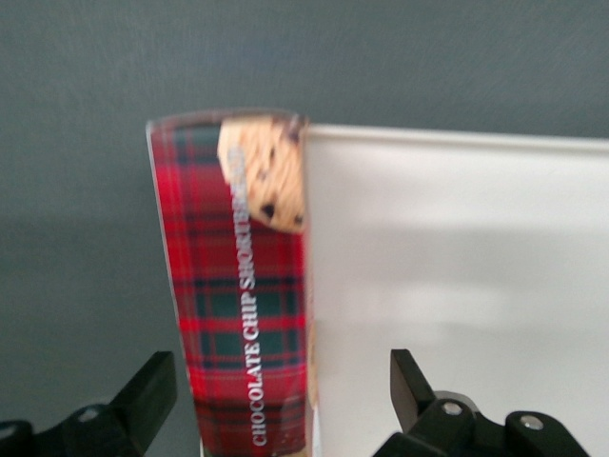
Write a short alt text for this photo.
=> A plaid box of chocolate chip shortbread stands at the edge of a white container, with gripper fingers in the foreground.
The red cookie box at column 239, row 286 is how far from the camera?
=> Close to 13.3 centimeters.
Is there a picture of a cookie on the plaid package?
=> Yes, near the top.
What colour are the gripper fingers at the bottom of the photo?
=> The gripper fingers are black.
